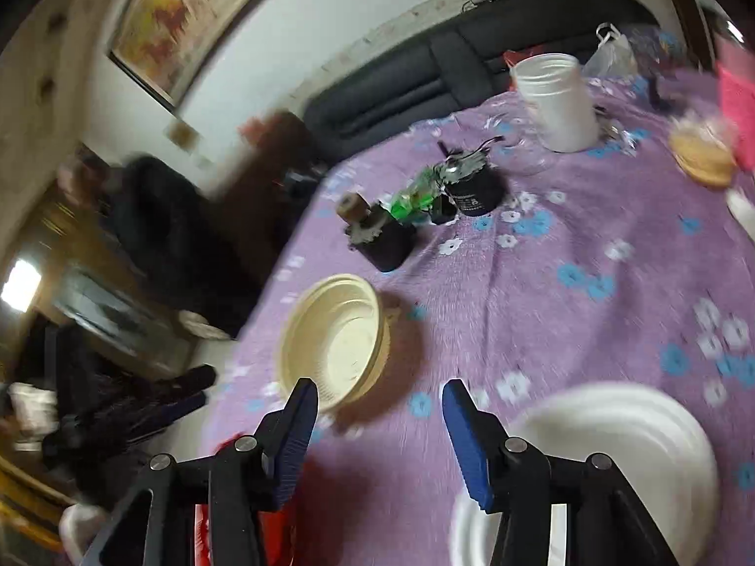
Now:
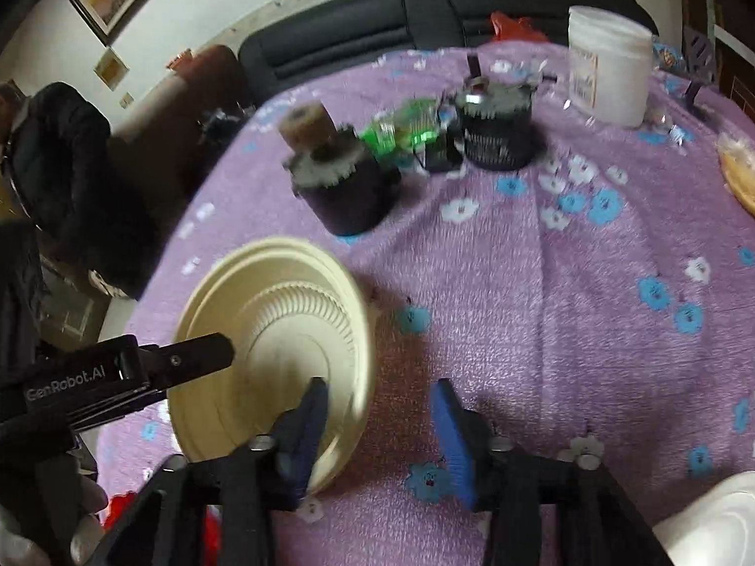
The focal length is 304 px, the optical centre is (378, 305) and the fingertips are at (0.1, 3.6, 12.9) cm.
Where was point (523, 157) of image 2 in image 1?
[493, 200]
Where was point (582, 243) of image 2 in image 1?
[523, 253]
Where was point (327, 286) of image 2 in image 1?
[369, 301]
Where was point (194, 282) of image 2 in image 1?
[292, 308]
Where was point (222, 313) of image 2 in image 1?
[311, 325]
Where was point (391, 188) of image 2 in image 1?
[411, 238]
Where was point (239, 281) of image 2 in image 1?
[321, 301]
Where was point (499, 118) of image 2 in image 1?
[464, 181]
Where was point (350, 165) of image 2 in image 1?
[378, 229]
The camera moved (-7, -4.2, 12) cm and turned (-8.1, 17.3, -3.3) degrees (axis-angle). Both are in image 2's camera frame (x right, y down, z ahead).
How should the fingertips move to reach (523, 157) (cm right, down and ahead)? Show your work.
Same point in image 1: (493, 200)
Lens distortion: too large to triangulate
Estimated depth: about 18.3 cm
Right of the camera: about 10.5 cm
Down from the camera: about -10.7 cm
From the fingertips = (right, down, depth) - fingertips = (10.5, -10.7, 18.3) - (0.1, 3.6, 12.9) = (10.4, -14.3, 5.4) cm
Is that point where the fingertips would close? no
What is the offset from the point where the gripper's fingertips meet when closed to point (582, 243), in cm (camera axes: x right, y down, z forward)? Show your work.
Same point in image 1: (523, 253)
Lens distortion: too large to triangulate
Estimated depth: about 15.2 cm
Right of the camera: about 12.4 cm
Down from the camera: about -3.8 cm
From the fingertips = (right, down, depth) - fingertips = (12.4, -3.8, 15.2) - (0.1, 3.6, 12.9) = (12.3, -7.4, 2.3) cm
Is that point where the fingertips would close? no
